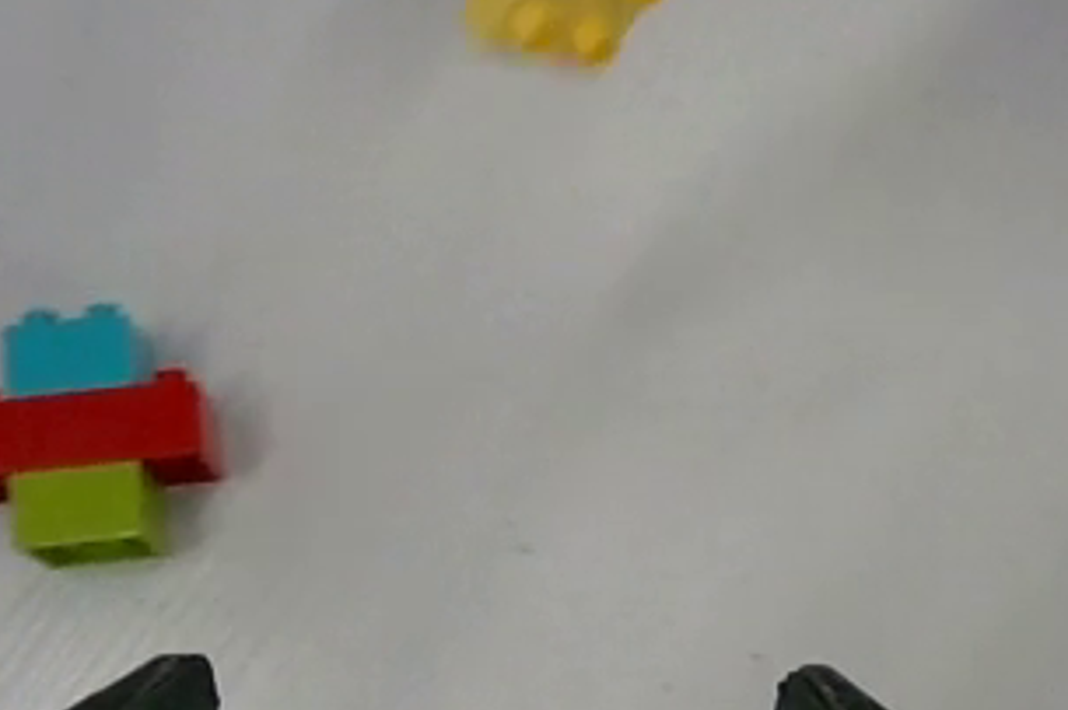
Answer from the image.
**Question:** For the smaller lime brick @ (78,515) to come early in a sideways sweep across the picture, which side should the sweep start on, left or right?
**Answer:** Left

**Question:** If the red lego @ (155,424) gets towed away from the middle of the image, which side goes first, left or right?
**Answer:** Left

